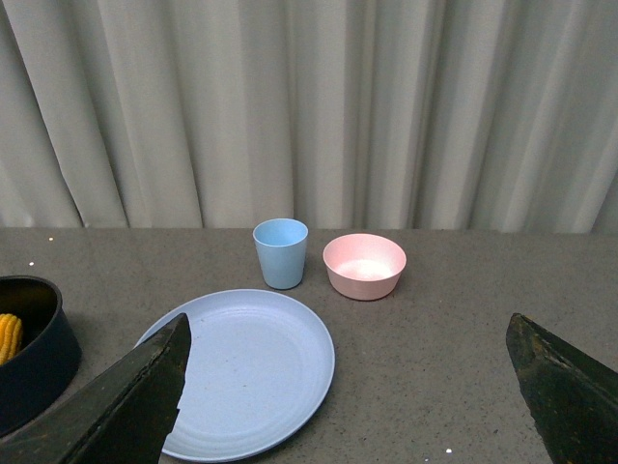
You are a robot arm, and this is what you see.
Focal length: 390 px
[request] How much up-down offset separates the blue plate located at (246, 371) from the TCP's approach line in the tool frame, in cm? Format: JSON Positive means up.
[reply] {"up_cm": -27.4}
[request] Measure how far the blue cup is from the gripper's fingertips. (Unit: cm) Format: JSON
[reply] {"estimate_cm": 41.7}
[request] Looking at the gripper, is the blue plate off to its left or its right? Format: JSON
[reply] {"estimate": "left"}
[request] How far ahead, along the approach direction, is the blue plate from the gripper fingers, in cm? Format: JSON
[reply] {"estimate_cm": 21.8}
